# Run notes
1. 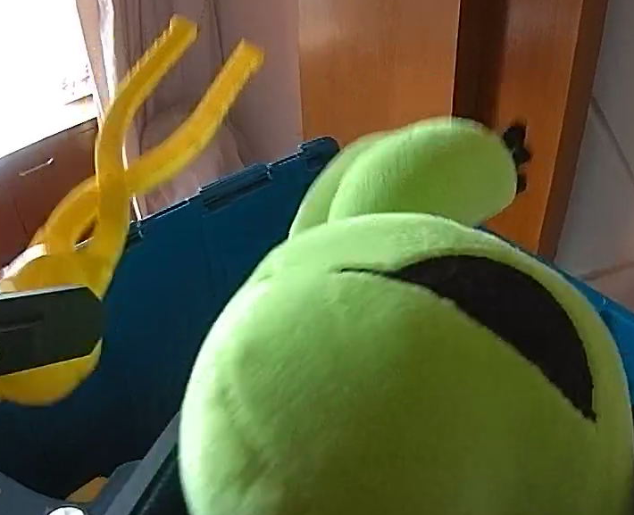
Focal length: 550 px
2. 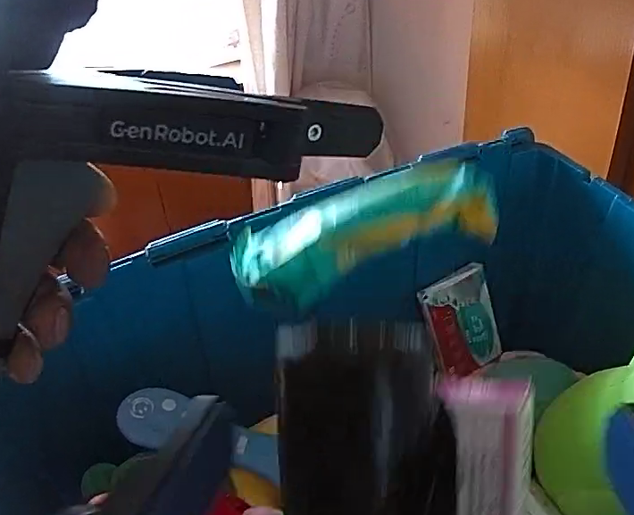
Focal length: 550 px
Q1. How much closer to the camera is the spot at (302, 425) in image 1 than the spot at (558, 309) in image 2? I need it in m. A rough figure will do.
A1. 0.44 m.

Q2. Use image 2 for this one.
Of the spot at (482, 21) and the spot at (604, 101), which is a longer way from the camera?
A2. The spot at (482, 21).

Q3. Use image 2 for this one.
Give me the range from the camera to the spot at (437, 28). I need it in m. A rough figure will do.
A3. Approximately 1.11 m.

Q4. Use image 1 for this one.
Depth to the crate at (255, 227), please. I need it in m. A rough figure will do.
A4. Approximately 0.45 m.

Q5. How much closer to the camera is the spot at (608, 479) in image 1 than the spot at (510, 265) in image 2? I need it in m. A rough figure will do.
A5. 0.46 m.

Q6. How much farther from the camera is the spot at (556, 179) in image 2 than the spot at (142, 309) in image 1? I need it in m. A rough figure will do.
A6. 0.08 m.

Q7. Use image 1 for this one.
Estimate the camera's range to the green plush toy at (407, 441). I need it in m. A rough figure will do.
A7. Approximately 0.07 m.

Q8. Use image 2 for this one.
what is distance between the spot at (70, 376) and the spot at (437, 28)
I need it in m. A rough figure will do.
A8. Approximately 1.04 m.

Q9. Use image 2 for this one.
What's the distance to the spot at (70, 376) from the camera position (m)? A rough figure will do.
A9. Approximately 0.38 m.

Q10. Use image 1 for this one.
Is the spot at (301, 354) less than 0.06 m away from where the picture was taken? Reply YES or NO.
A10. NO.

